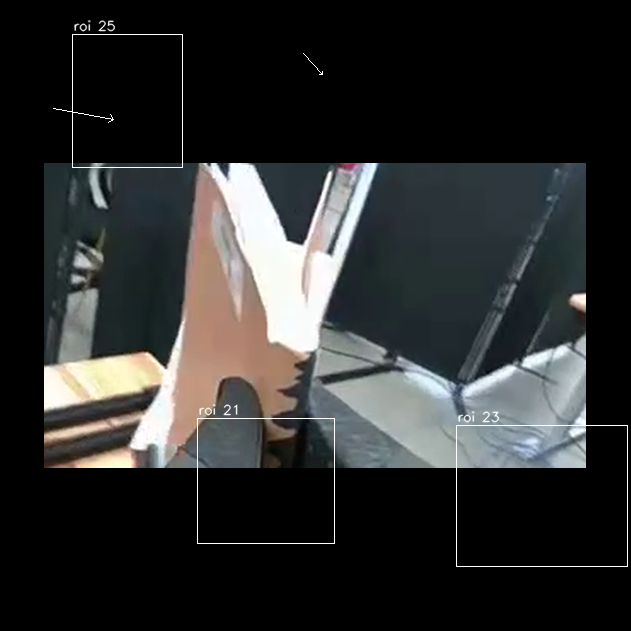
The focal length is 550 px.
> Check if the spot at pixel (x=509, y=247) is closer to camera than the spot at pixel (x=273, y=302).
no
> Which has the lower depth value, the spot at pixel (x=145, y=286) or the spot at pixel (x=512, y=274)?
spot at pixel (x=145, y=286)
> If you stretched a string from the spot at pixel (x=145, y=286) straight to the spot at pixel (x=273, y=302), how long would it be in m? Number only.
1.53
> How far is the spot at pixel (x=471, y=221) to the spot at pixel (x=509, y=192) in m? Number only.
0.20
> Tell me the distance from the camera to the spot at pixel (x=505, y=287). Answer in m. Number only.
2.74
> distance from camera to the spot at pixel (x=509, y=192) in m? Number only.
2.61
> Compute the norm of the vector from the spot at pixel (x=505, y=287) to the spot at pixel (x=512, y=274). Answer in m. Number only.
0.07
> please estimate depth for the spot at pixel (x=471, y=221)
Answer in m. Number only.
2.71
